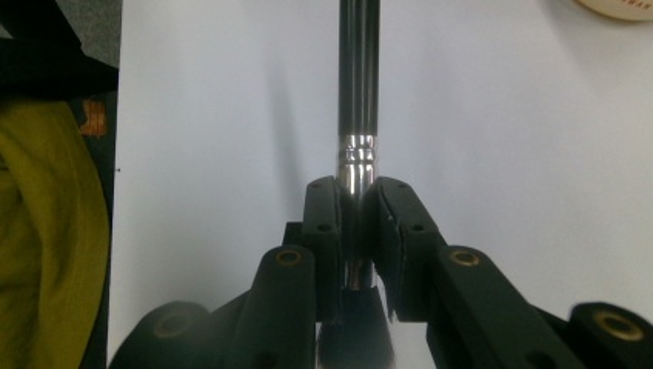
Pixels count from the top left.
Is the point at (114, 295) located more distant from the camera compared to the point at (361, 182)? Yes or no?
Yes.
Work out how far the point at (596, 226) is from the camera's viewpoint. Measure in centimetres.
18.8
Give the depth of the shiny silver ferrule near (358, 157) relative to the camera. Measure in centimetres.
8.5
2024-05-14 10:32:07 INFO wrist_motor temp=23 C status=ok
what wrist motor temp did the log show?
The log shows a wrist motor temp of 23 C.
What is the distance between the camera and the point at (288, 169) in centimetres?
19.5
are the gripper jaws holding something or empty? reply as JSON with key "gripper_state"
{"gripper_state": "holding something"}
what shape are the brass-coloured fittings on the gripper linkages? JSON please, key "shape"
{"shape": "round"}
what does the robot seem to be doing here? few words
gripping a brush
